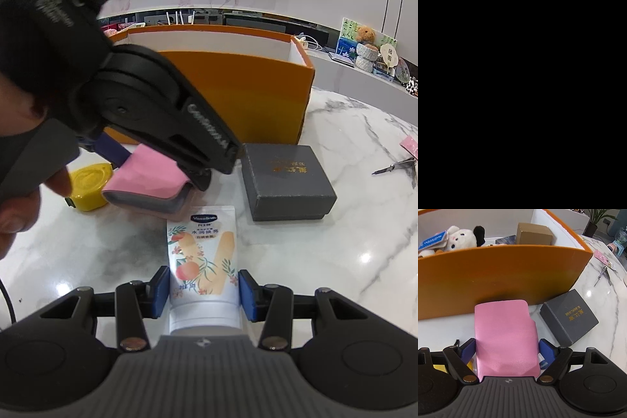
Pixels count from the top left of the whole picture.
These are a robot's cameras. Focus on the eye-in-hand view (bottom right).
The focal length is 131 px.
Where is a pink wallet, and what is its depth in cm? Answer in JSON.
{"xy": [506, 338], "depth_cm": 14.0}
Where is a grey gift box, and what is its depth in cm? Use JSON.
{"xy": [568, 317], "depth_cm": 17.9}
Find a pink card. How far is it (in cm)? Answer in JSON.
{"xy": [604, 260], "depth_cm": 34.6}
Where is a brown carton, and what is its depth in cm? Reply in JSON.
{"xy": [534, 233], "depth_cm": 19.7}
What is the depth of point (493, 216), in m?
0.25
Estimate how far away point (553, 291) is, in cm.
19.4
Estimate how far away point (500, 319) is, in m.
0.15
